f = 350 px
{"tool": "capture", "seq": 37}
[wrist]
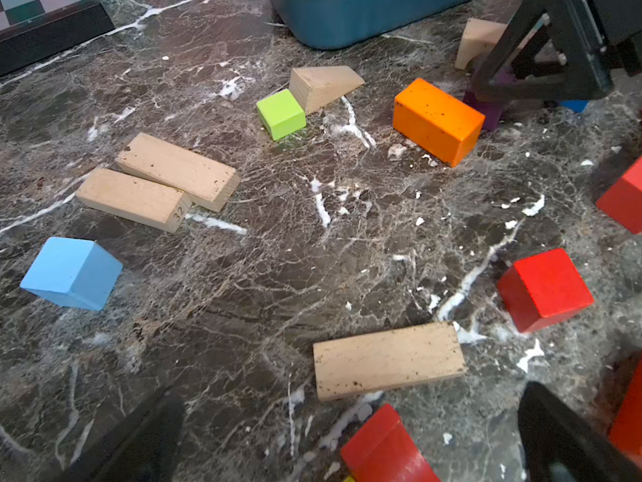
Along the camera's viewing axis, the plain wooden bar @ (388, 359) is 18.0 cm out.
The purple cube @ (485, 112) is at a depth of 24.5 cm.
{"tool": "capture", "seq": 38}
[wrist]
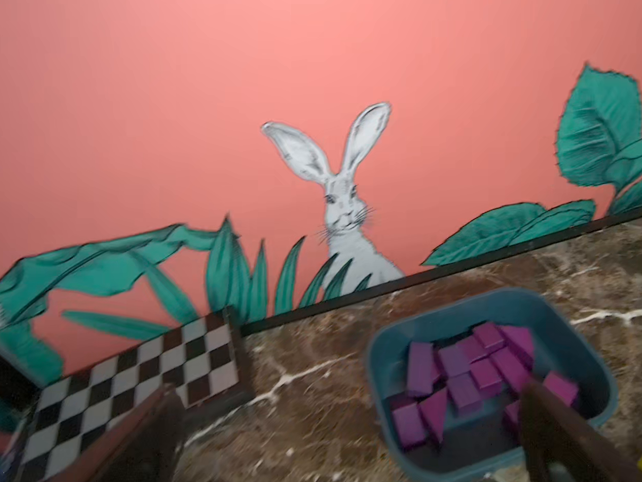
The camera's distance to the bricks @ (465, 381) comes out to 41.4 cm.
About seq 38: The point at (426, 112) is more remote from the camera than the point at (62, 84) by 7.2 cm.
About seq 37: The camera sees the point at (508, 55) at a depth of 19.0 cm.
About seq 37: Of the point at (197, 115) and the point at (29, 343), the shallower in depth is the point at (29, 343).
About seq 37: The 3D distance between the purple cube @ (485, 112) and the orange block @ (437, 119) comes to 4.9 cm.
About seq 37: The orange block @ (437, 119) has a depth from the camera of 22.7 cm.
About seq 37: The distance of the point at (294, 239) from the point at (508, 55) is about 17.0 cm.
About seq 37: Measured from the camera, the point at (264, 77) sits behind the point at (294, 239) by 7.6 cm.
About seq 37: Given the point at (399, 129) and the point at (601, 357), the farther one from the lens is the point at (399, 129).
